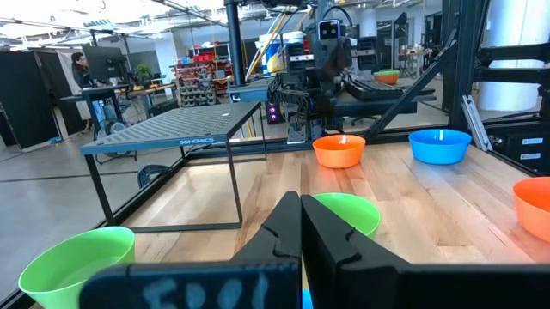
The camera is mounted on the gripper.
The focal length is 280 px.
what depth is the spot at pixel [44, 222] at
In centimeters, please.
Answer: ~191.8 centimeters
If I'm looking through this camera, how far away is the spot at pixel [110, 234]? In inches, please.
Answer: ~12.3 inches
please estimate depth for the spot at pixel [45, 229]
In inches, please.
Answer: ~72.3 inches
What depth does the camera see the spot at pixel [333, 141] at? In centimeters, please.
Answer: ~57.0 centimeters
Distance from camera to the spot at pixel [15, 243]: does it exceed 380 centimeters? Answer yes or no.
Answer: no
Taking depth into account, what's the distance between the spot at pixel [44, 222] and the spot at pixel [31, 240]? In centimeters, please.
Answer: ~21.2 centimeters
